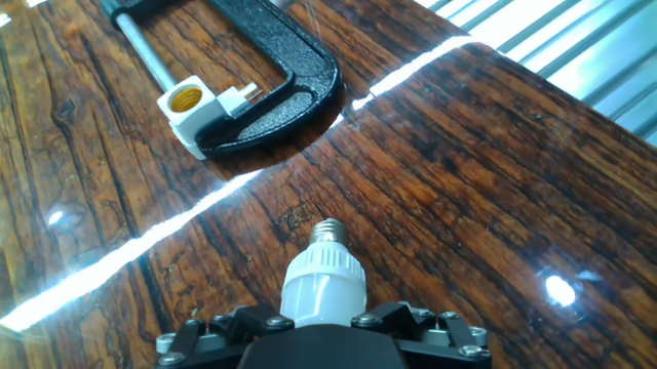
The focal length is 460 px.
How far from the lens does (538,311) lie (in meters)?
0.27

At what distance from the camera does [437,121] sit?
350mm

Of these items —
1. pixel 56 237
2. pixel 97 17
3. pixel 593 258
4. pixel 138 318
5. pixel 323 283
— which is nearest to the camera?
pixel 323 283

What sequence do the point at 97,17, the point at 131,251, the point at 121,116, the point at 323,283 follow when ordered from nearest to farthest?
the point at 323,283, the point at 131,251, the point at 121,116, the point at 97,17

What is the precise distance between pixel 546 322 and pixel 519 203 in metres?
0.08

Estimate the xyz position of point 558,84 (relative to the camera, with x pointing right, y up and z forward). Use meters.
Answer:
(0.167, 0.070, 0.343)

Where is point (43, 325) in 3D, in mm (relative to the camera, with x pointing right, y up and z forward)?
(-209, -106, 338)

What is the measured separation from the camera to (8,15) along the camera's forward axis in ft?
1.93

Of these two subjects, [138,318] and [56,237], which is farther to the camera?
[56,237]

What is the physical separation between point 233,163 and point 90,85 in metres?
0.21

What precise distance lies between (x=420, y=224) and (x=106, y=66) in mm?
371

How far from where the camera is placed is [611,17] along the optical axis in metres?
0.37

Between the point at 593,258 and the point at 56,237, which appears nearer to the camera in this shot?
the point at 593,258

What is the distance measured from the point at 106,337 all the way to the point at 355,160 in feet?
0.70

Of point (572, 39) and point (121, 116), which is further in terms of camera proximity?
point (121, 116)

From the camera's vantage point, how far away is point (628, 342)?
0.811 feet

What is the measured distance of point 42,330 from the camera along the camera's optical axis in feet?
1.10

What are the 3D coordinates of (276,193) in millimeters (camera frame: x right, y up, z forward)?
(-42, -10, 350)

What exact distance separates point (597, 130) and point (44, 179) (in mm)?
449

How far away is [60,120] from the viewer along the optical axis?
45.4 centimetres

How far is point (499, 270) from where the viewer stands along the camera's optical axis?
0.28 m

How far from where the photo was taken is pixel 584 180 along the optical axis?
30.0cm

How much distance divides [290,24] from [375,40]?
0.08 metres
